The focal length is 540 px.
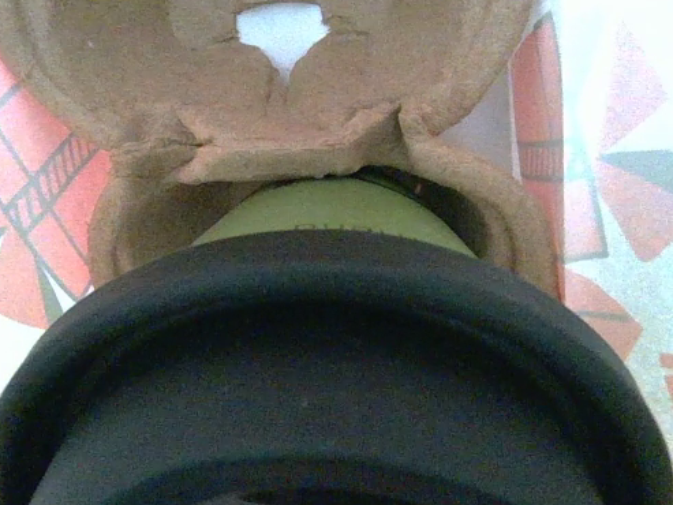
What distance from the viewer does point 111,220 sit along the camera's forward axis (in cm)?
12.0

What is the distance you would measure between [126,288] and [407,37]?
0.332 ft

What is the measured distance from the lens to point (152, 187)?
120mm

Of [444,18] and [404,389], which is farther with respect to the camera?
[444,18]

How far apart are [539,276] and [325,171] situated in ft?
0.174

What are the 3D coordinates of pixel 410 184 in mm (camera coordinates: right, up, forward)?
(18, 16, 132)

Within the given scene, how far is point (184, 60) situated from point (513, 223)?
0.307 feet

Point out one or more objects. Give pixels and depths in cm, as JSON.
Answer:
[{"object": "brown pulp cup carrier", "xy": [251, 83], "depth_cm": 14.3}, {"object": "black lid", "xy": [332, 343], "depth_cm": 5.8}, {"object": "takeout coffee", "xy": [332, 213], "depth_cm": 9.6}]

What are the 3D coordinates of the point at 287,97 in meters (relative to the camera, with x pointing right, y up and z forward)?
(-0.013, 0.041, 0.144)

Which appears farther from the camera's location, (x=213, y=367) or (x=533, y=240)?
(x=533, y=240)

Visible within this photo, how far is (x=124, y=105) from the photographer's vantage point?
12.9 cm

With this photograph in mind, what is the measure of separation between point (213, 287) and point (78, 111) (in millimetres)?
90

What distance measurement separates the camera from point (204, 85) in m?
0.141

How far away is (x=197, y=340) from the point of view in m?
0.061

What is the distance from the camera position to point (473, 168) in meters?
0.110

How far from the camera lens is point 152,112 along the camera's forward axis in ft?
0.421

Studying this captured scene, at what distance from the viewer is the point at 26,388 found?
0.064 meters
